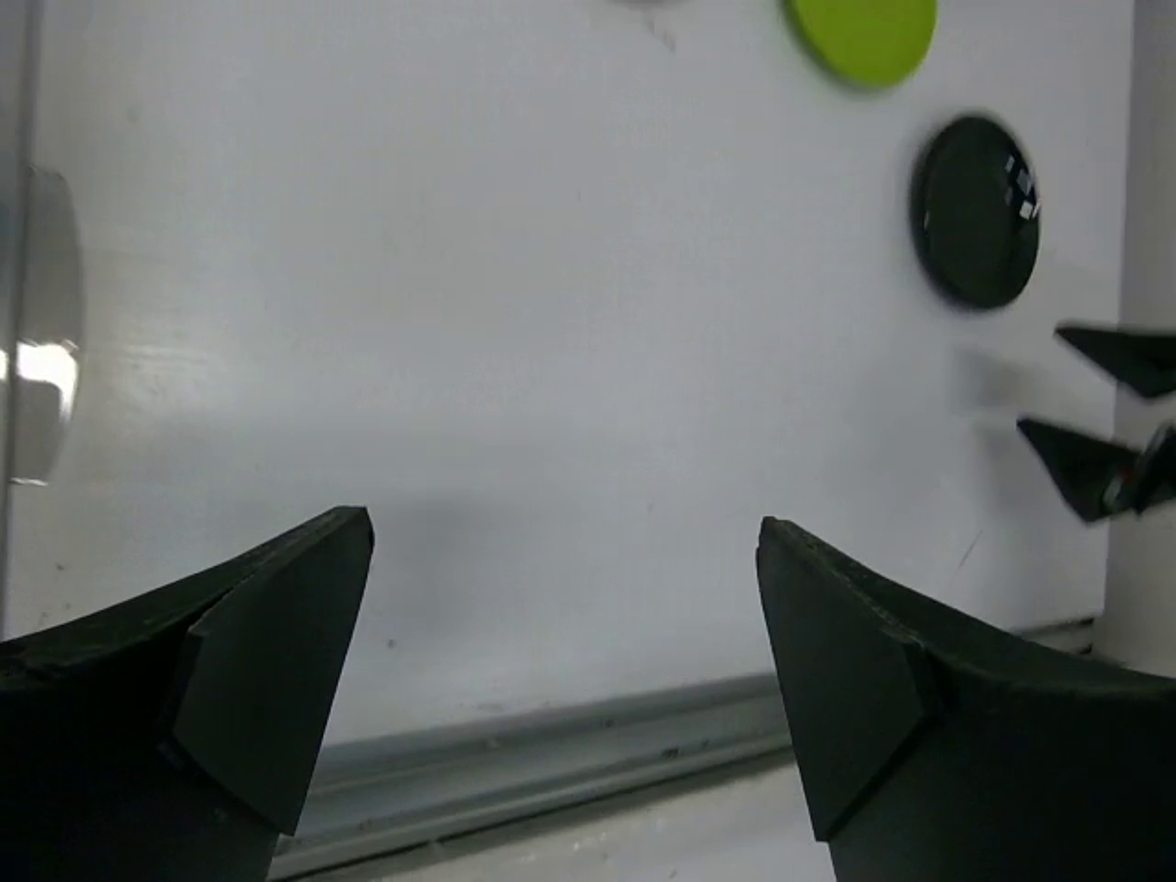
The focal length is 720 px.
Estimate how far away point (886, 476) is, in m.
0.526
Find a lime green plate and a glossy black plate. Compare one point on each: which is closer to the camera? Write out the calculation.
Lime green plate: at (871, 41), depth ≈ 49.5 cm
Glossy black plate: at (974, 193), depth ≈ 55.8 cm
Depths: 49.5 < 55.8
Closer: lime green plate
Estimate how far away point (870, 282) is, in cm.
51.1
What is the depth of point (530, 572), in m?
0.383
